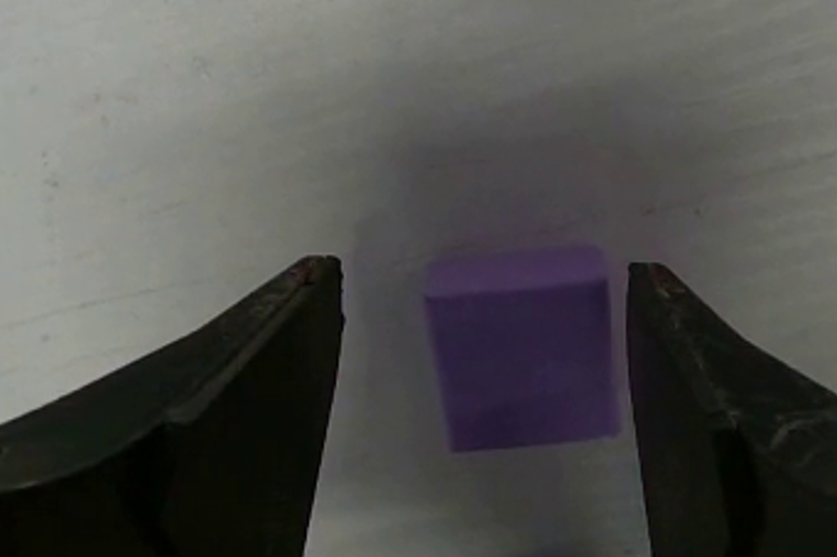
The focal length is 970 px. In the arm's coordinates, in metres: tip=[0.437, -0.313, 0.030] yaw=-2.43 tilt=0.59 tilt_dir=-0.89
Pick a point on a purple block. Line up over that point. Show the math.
Purple block: pixel (519, 322)
Spot straight below the gripper: (480, 273)
Offset right in the picture ~ 0.006 m
Offset up in the picture ~ -0.007 m
Picture right, in the arm's axes = (cos(yaw), sin(yaw)) = (cos(-2.43), sin(-2.43)) = (-0.757, -0.653)
Picture up, in the arm's axes = (-sin(yaw), cos(yaw)) = (0.653, -0.757)
Move = offset right * picture right + offset up * picture up = 0.006 * (-0.757, -0.653) + (-0.007) * (0.653, -0.757) = (-0.009, 0.001) m
Goal = tip + move = (0.437, -0.313) + (-0.009, 0.001) = (0.428, -0.312) m
Distance to move = sqrt((-0.009)**2 + 0.001**2) = 0.009 m
Lined up before moving (within 0.02 m)? 0.009 < 0.02, so yes
